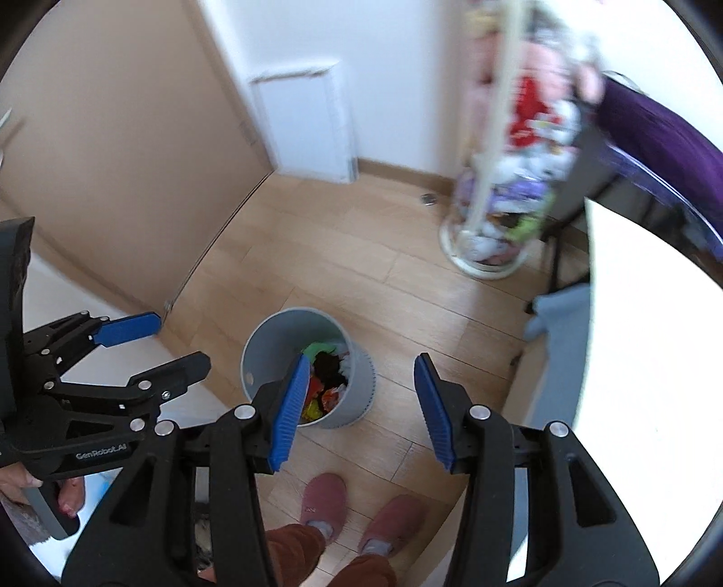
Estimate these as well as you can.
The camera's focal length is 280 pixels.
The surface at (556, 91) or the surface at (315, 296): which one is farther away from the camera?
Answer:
The surface at (315, 296)
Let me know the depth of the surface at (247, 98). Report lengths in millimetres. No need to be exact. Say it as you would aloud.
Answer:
Eight hundred seventeen millimetres
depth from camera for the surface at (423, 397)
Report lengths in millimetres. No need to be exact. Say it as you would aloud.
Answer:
Ninety-eight millimetres
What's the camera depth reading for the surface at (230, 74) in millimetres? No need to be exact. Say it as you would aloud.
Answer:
Six hundred ninety millimetres
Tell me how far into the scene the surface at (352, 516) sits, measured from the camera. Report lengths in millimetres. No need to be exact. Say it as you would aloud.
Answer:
Five hundred thirty-seven millimetres
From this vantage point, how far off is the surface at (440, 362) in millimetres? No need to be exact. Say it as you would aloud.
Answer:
Six hundred eighty-nine millimetres
